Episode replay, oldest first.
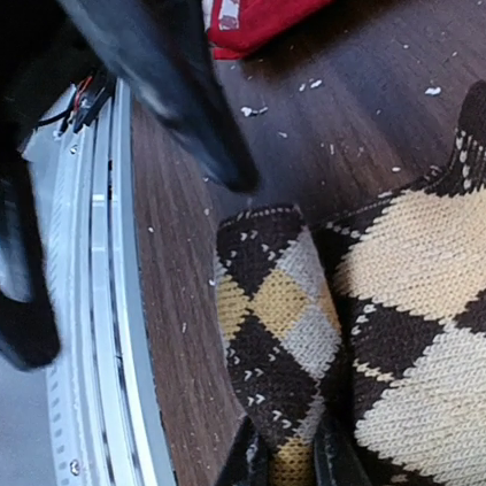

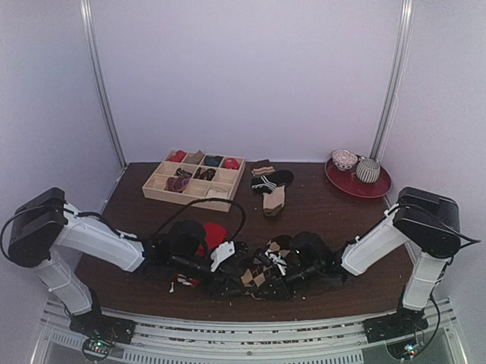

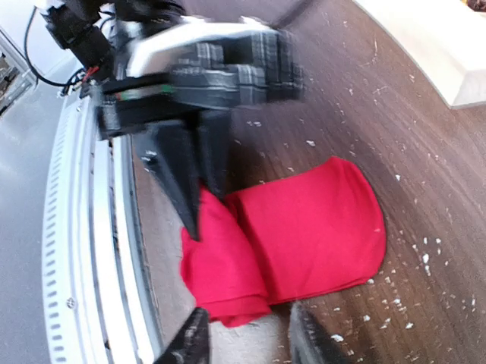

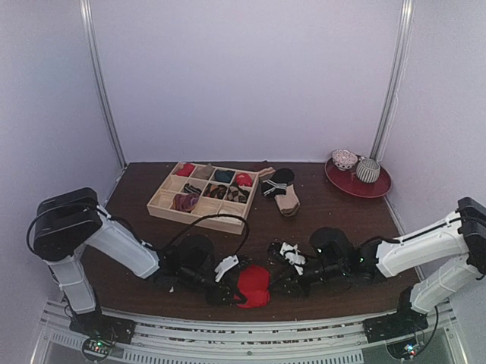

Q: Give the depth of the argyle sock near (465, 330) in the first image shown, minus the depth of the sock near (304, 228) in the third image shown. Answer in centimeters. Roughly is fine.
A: -9 cm
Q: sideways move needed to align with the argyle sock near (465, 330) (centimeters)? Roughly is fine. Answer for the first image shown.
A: right by 4 cm
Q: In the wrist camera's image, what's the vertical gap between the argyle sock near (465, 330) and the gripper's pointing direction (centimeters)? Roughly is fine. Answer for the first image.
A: up by 4 cm
